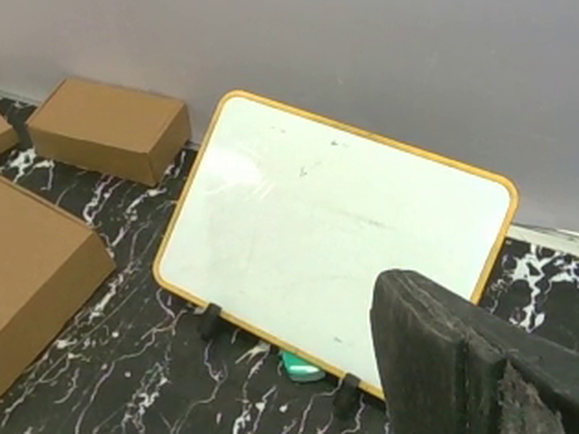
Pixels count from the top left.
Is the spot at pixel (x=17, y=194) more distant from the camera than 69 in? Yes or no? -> No.
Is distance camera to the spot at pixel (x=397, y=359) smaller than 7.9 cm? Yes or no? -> No.
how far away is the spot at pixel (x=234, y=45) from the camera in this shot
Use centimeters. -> Around 77 cm.
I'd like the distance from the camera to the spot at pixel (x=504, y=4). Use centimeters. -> Around 61 cm.
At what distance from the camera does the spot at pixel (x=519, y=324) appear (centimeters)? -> Around 70 cm.
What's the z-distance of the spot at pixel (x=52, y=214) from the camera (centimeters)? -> Around 75 cm.
